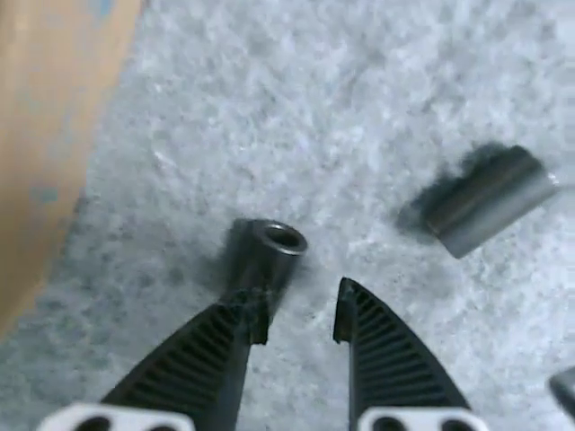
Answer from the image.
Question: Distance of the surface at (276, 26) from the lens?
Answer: 106 millimeters

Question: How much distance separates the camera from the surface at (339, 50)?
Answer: 109 millimeters

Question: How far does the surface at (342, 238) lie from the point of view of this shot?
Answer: 133 millimeters

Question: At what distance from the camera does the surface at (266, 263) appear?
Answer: 118 millimeters

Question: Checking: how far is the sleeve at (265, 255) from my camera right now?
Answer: 118 millimeters

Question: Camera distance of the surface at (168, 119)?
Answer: 115 millimeters

